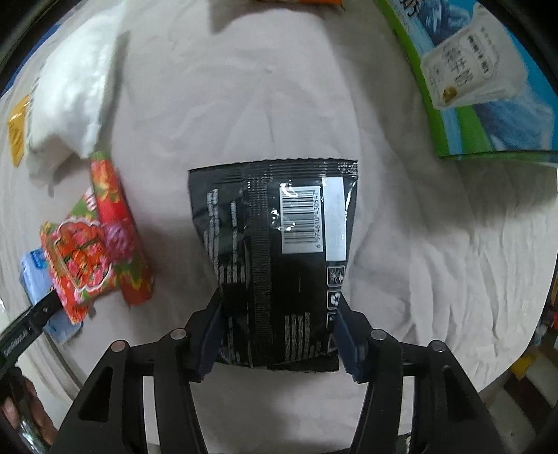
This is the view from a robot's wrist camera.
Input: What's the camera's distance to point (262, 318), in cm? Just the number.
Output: 9.1
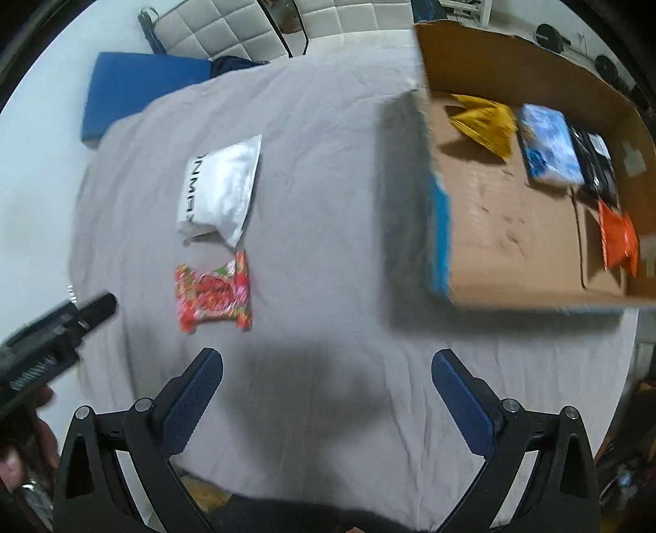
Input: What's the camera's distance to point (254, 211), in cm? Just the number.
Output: 28.7
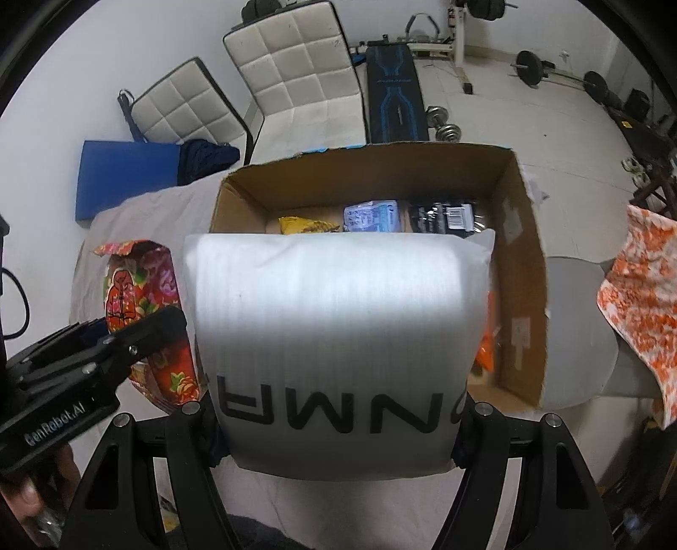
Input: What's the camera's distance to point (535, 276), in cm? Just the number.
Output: 18.7
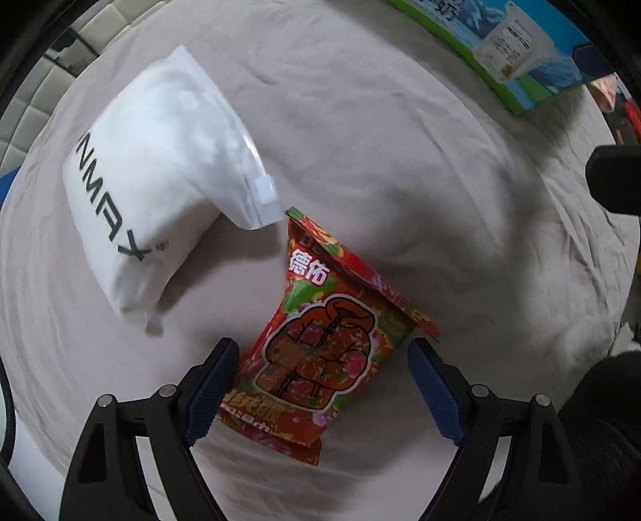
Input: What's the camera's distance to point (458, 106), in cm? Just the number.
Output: 11.8
